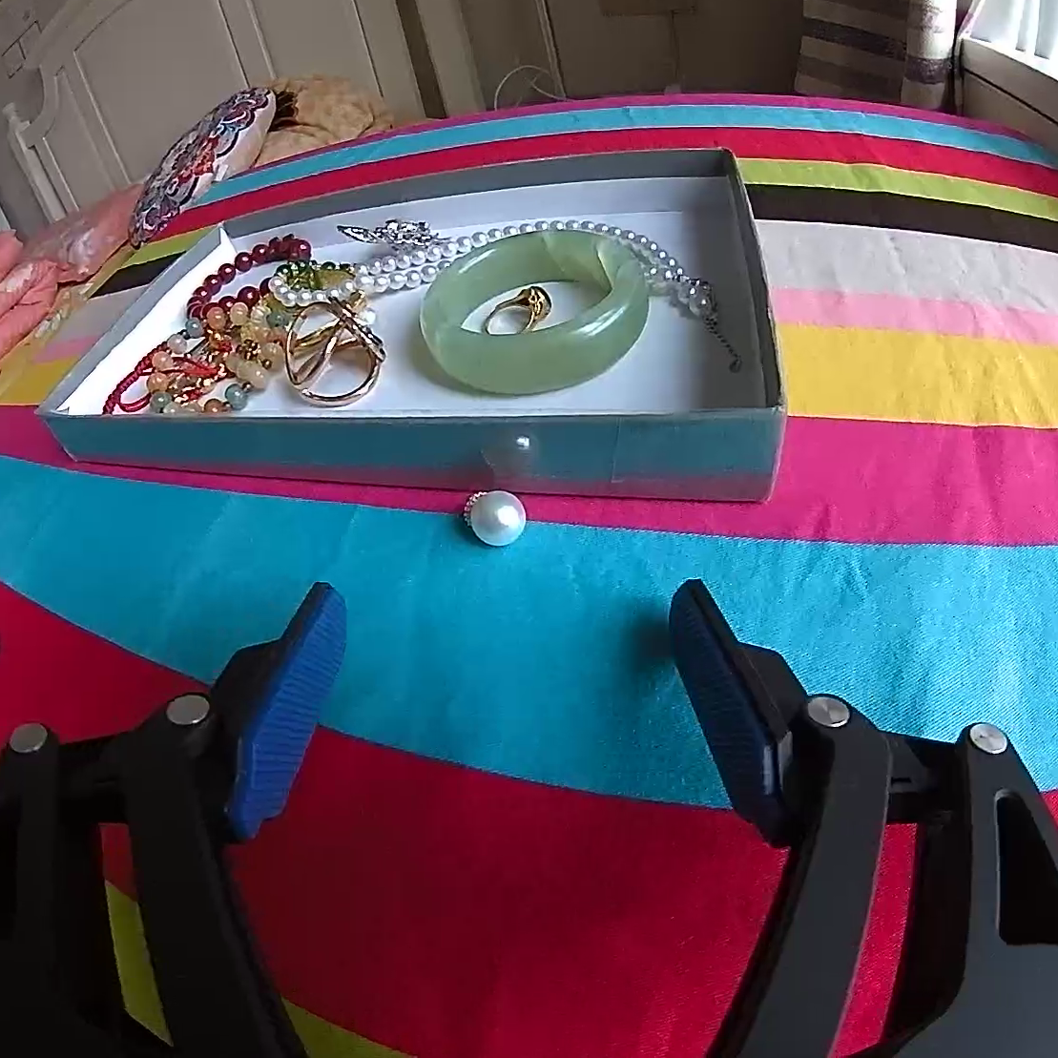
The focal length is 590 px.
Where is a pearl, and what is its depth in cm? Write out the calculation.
Location: (494, 512)
Opposite edges: (465, 518), (526, 518)
Size in pixels = 526 - 465 = 61 px
Real size ~ 1.5 cm
Distance from the camera = focal length * real size / size in pixels = 590 * 1.5 / 61 = 14.5 cm
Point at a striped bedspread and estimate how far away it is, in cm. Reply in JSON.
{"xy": [923, 255], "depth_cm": 20.1}
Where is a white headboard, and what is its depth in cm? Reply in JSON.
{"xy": [218, 5], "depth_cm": 90.6}
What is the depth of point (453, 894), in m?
0.09
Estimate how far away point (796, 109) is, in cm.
35.9
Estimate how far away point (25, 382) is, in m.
0.33
